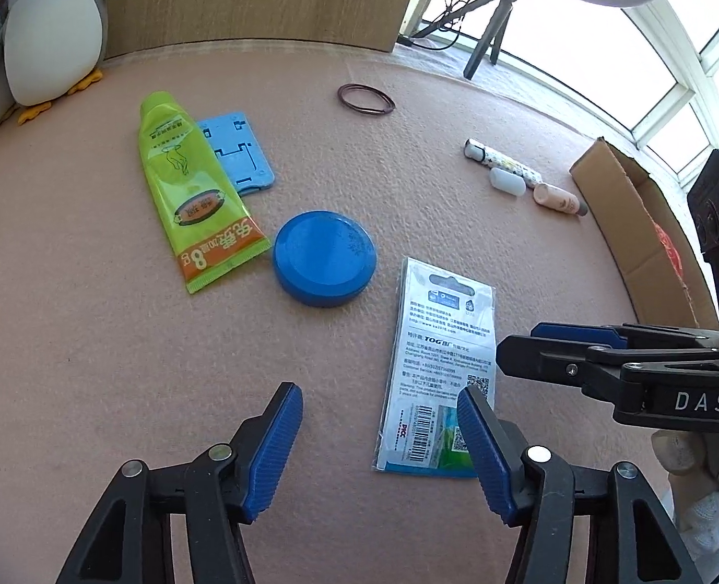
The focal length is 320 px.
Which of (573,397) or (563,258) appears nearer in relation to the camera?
(573,397)

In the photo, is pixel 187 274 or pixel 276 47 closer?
pixel 187 274

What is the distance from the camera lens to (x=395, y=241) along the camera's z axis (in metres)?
0.184

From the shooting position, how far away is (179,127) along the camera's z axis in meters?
0.161

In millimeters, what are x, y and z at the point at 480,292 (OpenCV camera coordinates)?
(70, 0, 179)

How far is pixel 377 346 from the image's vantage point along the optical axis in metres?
0.152

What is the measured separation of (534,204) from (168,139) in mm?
290

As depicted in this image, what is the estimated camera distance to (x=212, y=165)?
0.519ft

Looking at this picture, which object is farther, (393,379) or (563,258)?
(563,258)

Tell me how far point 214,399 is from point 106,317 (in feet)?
0.229

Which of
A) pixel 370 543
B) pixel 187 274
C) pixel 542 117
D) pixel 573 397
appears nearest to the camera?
pixel 370 543

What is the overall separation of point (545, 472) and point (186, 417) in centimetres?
13.1

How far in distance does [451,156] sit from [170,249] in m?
0.218

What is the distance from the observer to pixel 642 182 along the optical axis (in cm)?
31.7

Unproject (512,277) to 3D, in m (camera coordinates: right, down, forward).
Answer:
(0.102, -0.010, 0.198)

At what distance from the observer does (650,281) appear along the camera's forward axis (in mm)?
214

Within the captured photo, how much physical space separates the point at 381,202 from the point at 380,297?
6.7cm

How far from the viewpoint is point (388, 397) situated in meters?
0.138

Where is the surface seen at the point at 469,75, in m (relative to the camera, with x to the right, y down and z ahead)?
(0.149, -0.308, 0.360)

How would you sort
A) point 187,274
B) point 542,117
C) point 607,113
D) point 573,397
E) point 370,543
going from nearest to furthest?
point 370,543 → point 187,274 → point 573,397 → point 542,117 → point 607,113

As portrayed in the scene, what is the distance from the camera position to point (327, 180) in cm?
19.2

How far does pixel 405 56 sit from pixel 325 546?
49.4 cm

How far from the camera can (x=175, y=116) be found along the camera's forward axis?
0.528 ft
